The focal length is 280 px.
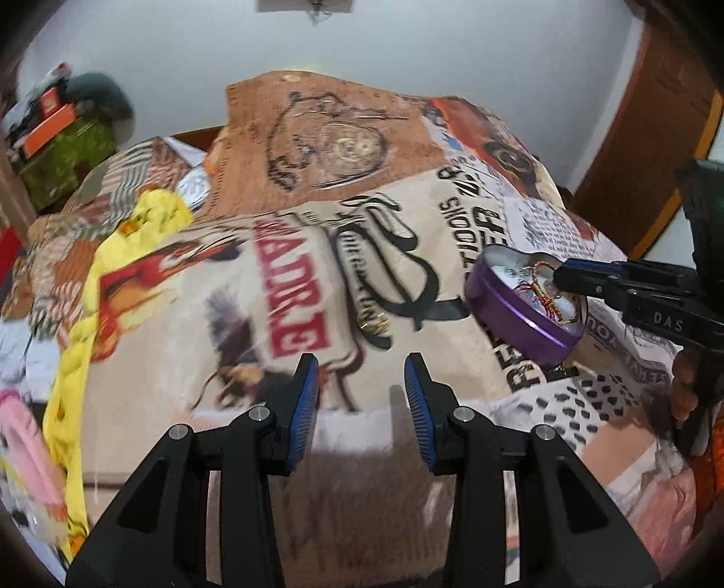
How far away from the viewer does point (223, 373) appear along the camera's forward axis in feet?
0.459

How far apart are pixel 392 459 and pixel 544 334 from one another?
0.117 metres

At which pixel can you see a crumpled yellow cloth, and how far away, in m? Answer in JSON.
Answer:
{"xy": [136, 226], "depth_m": 0.299}

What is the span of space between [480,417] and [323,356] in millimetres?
107

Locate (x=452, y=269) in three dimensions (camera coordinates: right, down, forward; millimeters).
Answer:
(73, -17, 215)

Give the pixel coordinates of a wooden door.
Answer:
(643,127)

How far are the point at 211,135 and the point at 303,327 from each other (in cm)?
74.8

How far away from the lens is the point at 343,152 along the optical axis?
1.450ft

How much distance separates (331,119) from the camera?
44.1 cm

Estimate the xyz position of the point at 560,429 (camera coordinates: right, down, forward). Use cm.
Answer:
(11.9, 8.3, 11.9)

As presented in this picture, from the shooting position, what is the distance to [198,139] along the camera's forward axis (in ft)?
2.005

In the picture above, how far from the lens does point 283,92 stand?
0.406 m

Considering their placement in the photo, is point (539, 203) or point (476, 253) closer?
point (476, 253)

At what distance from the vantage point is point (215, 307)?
0.548 ft

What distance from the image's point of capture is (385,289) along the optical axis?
0.213 m

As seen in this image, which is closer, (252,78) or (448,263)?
(448,263)

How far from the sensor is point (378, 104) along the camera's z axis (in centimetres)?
48.7

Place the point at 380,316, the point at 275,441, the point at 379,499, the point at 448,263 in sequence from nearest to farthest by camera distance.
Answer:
the point at 275,441, the point at 379,499, the point at 380,316, the point at 448,263

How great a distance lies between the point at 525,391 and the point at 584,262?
111 mm

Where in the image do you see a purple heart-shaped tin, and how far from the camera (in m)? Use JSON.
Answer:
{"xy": [512, 317], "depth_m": 0.160}
